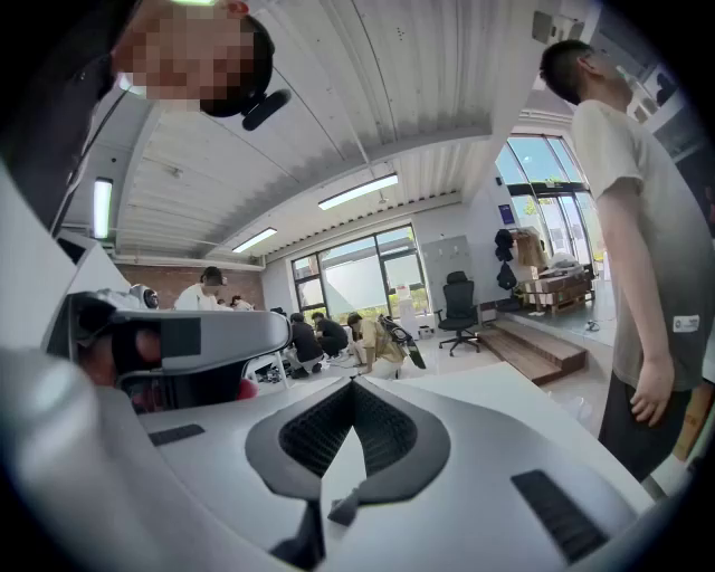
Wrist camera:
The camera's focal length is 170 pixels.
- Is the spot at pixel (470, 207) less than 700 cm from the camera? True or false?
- True
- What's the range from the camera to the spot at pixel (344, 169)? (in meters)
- 1.905 m, roughly.
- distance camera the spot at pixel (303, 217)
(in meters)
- 3.122 m, roughly.
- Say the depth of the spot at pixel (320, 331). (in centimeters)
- The depth is 301.6 cm.
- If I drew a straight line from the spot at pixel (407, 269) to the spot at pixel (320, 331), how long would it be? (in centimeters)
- About 234.4 cm.
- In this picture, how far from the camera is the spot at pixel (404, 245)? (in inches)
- It's roughly 146.4 in from the lens.
